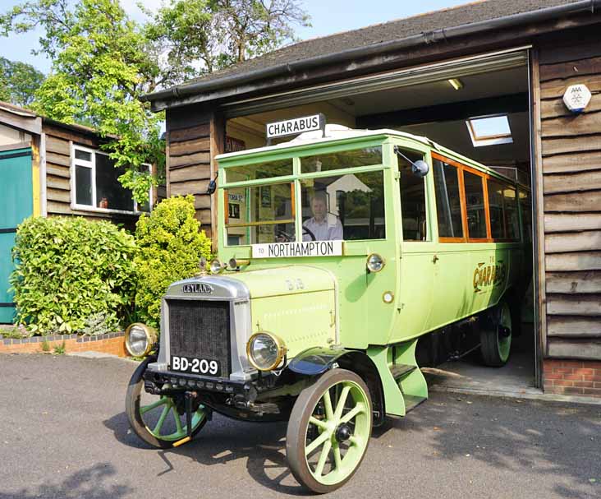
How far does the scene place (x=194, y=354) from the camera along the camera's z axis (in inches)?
167

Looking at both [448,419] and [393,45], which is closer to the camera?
[448,419]

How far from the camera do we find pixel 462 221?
20.2 ft

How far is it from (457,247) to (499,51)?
2.45m

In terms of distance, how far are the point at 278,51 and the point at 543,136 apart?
18.8ft

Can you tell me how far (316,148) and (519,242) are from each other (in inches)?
196

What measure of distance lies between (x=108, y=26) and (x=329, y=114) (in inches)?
351

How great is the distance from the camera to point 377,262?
15.1 feet

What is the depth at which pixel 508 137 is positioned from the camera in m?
12.8

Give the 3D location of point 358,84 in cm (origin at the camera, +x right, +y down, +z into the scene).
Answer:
(77, -221, 746)

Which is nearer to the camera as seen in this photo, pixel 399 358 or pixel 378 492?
pixel 378 492

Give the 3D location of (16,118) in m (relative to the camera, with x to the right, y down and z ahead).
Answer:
(-5.34, -2.46, 10.50)

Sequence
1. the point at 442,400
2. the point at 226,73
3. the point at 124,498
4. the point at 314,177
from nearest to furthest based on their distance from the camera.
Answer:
the point at 124,498, the point at 314,177, the point at 442,400, the point at 226,73

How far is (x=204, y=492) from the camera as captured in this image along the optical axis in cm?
384

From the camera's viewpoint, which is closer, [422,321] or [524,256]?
[422,321]

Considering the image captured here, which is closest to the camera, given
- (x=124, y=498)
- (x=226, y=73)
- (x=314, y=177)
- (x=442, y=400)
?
(x=124, y=498)

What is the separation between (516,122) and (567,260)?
20.4ft

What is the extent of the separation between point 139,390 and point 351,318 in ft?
6.12

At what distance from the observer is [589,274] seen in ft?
20.1

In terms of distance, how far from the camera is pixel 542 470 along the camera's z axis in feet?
13.8

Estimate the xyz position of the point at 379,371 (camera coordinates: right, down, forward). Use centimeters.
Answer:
(67, 103, 475)

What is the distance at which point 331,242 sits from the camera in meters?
4.89

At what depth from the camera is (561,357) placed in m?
6.25
